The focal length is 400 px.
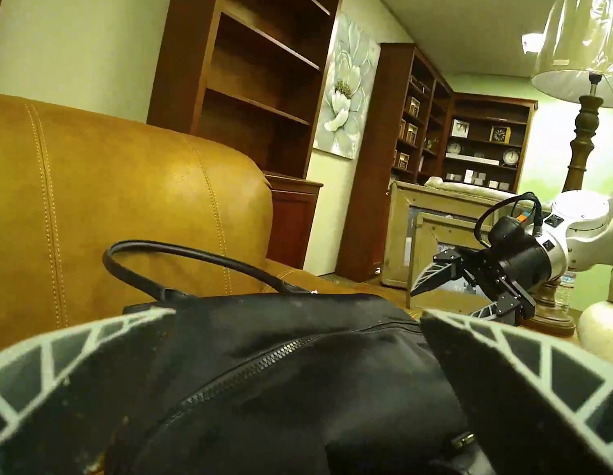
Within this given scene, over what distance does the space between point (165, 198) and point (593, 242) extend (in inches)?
24.26

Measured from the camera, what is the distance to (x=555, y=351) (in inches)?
2.98

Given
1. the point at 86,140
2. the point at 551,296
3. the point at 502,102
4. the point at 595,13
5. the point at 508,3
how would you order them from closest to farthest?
the point at 86,140
the point at 595,13
the point at 551,296
the point at 508,3
the point at 502,102

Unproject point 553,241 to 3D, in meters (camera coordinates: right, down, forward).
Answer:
(0.324, 0.008, 0.503)

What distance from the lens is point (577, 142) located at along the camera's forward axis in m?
1.030

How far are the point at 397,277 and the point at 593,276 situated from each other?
361.8cm

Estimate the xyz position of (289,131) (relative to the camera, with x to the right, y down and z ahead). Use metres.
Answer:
(-0.096, -0.634, 2.353)

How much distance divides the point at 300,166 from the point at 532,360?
2.317 metres

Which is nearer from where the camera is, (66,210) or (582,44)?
(66,210)

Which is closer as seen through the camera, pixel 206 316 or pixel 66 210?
pixel 206 316

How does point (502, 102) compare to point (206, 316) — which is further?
point (502, 102)

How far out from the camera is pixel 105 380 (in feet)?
0.282

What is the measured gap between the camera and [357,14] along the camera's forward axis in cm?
287.3

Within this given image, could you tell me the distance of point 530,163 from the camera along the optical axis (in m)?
4.179

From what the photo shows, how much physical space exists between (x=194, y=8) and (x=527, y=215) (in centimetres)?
157.7

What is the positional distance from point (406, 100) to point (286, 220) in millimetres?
2125

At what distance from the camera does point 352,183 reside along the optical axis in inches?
142.63

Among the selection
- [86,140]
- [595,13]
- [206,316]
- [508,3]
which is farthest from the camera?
[508,3]

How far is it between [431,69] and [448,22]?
1.766 feet

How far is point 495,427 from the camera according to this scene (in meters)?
0.082

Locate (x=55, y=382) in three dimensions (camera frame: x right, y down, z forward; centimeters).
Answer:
(-4.7, 2.7, 7.0)

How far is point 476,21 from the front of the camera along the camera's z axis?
10.283 feet

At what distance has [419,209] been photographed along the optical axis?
1258mm
